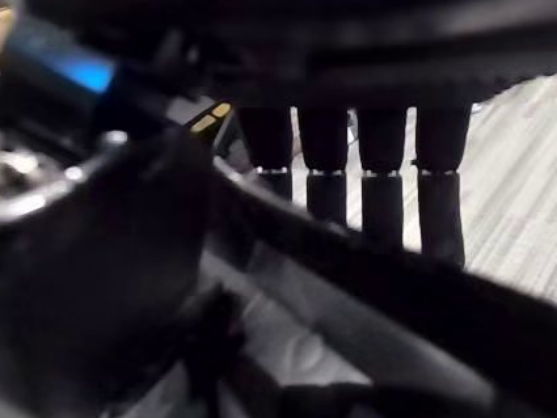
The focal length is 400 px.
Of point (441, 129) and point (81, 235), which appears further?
point (441, 129)

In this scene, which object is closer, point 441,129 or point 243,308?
point 243,308

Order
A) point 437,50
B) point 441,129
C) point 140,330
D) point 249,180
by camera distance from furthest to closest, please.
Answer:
1. point 441,129
2. point 249,180
3. point 140,330
4. point 437,50

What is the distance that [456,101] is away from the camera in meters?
0.062

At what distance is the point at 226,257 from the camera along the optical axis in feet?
0.300

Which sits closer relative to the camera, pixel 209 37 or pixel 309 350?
pixel 209 37

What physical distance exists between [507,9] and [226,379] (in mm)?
70

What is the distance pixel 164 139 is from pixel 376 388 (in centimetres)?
5.4

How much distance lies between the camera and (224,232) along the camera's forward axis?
9.0 cm

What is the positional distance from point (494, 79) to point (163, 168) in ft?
0.180

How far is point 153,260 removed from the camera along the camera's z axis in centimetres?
7.0

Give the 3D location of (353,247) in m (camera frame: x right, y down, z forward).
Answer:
(0.013, 0.007, 0.066)

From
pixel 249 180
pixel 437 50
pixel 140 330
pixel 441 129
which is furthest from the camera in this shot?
pixel 441 129

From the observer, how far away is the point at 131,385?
0.240ft

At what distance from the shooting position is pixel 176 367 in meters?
0.086

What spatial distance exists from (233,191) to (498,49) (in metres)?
0.056

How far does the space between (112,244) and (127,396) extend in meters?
0.029

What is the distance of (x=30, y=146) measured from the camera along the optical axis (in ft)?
0.189

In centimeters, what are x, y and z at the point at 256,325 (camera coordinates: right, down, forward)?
(-0.5, 2.7, 9.2)

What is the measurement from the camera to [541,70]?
2.26 inches

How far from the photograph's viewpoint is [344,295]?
0.067 meters

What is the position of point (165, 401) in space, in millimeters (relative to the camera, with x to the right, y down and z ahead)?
(-22, 39, 83)
